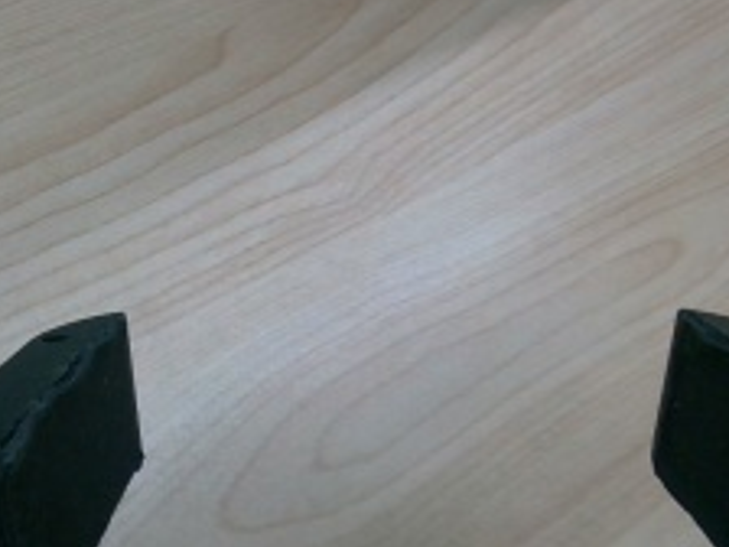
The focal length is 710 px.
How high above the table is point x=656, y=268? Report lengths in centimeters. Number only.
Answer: 0.0
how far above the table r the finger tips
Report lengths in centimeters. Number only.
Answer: 3.6
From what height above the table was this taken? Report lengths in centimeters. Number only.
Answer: 13.4
